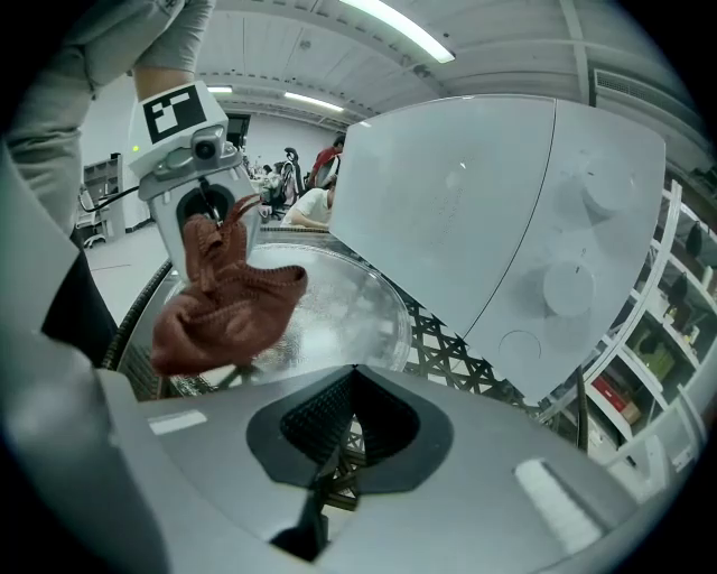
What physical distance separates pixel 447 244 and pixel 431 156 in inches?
3.98

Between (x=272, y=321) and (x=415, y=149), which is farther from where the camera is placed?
(x=415, y=149)

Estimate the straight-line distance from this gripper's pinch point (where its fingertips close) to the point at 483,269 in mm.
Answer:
136

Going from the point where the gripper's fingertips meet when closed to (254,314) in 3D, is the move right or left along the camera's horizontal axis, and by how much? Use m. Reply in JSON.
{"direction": "left", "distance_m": 0.064}

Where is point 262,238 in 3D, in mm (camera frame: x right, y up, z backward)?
(-220, 104, -359)

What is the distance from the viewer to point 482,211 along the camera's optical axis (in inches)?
4.77

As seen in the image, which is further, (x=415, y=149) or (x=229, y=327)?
(x=415, y=149)

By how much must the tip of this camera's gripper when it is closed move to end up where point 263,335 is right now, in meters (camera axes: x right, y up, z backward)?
(-0.060, 0.015, -0.003)

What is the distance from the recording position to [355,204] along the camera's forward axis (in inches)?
11.14

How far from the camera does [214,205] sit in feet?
0.409

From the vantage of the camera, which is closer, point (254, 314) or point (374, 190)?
point (254, 314)

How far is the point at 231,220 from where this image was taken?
113 millimetres

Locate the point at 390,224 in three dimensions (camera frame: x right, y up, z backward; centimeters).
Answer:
(4.6, 7.9, -22.1)

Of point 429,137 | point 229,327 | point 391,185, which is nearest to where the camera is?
point 229,327

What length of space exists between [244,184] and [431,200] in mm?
191

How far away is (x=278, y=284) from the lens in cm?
11.0

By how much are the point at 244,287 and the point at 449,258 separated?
18.1 cm

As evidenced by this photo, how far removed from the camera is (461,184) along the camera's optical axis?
0.433 feet

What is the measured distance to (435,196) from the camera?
0.159 metres

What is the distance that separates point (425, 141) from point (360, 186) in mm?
134

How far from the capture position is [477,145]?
108 mm

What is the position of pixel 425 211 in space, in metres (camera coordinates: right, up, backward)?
(0.076, 0.080, -0.173)

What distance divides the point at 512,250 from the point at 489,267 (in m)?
0.024

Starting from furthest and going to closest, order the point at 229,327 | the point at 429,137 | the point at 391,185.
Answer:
the point at 391,185, the point at 429,137, the point at 229,327

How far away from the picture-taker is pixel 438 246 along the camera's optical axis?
16.4 cm
